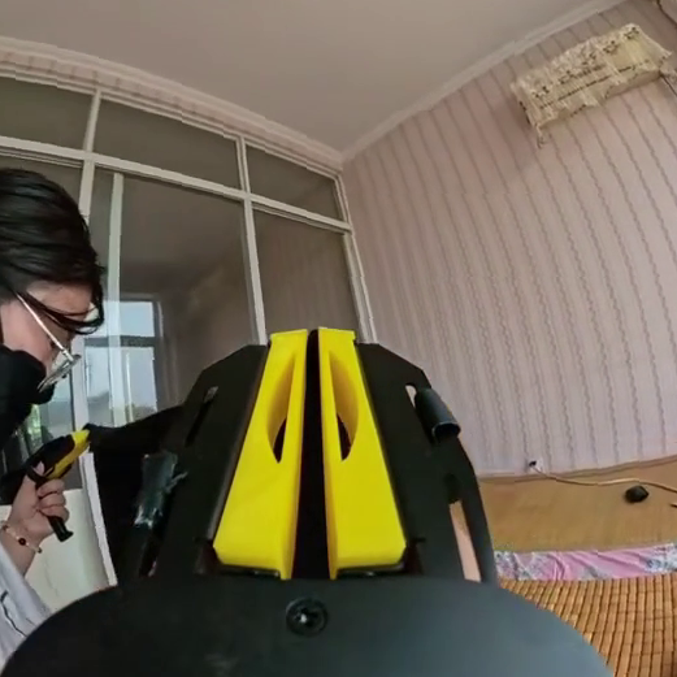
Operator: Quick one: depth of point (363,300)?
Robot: Roughly 274.5 cm from the viewpoint.
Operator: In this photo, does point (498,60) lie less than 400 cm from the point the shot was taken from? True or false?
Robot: True.
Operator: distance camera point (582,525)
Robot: 113.3 cm from the camera.
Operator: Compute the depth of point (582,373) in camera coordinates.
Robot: The depth is 177.0 cm.
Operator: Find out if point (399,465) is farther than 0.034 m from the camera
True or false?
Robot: True.
